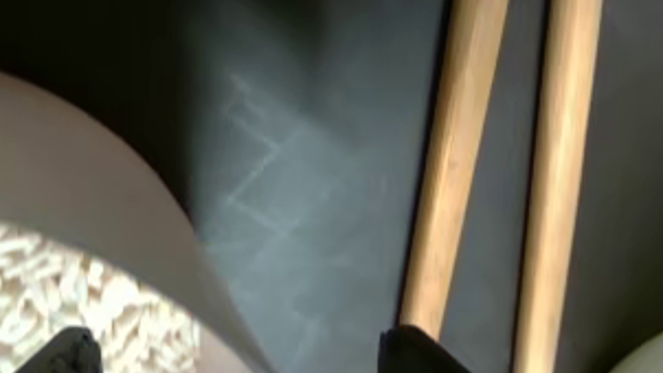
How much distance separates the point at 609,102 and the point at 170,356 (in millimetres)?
89

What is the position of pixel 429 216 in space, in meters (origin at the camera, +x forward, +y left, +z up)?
(0.129, -0.016, -0.005)

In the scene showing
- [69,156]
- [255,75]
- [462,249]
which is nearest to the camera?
[69,156]

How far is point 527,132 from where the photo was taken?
0.423ft

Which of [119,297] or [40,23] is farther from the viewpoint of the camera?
[119,297]

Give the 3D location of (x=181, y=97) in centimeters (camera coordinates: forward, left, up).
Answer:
(10.7, 2.3, 1.4)

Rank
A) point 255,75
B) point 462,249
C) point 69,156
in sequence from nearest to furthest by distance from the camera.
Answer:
point 69,156 → point 255,75 → point 462,249

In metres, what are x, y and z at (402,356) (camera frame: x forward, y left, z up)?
(0.086, -0.008, -0.019)

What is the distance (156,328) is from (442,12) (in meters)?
0.07

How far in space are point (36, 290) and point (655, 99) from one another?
11.1cm

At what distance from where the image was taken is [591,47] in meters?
0.12

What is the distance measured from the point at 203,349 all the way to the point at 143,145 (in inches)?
1.61

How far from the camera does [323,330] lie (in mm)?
146

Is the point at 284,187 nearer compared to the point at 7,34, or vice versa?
the point at 7,34

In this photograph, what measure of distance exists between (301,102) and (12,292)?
0.186 ft

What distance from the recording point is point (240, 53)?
10.6 centimetres

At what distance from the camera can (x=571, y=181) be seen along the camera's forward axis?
0.13 meters

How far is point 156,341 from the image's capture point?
0.13 meters

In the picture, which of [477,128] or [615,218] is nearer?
[477,128]

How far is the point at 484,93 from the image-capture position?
115 mm

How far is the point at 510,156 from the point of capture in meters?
0.13

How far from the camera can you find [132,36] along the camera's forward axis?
9.9cm
